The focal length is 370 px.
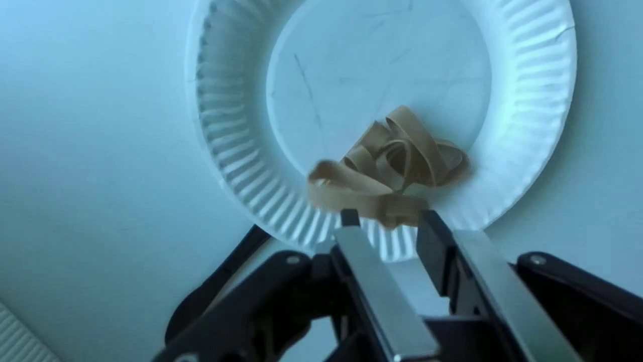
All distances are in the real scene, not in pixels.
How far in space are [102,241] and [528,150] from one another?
0.981 ft

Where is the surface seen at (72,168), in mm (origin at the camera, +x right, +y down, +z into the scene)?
(-168, -10, 249)

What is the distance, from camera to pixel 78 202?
0.258 meters

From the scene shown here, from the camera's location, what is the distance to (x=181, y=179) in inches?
9.89

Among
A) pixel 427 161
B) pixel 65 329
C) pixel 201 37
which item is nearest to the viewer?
pixel 201 37

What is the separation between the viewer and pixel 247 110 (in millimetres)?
229

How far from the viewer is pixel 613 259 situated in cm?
27.1

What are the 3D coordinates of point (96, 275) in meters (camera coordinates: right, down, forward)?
(-0.172, 0.070, 0.281)

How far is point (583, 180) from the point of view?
251 mm

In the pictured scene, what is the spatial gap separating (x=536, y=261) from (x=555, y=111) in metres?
0.138

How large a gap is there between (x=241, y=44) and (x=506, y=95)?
0.534 ft

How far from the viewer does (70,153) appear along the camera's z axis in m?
0.244

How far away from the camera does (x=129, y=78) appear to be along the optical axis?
0.744ft

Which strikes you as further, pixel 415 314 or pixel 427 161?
pixel 427 161

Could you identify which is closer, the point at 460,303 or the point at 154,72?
the point at 460,303

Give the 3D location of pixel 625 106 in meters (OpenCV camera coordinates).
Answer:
(0.191, -0.048, 0.233)

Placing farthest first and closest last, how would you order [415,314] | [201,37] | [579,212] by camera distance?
[579,212]
[201,37]
[415,314]

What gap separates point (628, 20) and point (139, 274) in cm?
36.2

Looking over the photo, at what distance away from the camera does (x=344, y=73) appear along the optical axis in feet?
0.733

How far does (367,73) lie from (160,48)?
12.5cm

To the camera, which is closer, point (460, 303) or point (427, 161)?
point (460, 303)

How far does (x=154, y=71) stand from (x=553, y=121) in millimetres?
243

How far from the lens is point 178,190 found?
0.834 ft
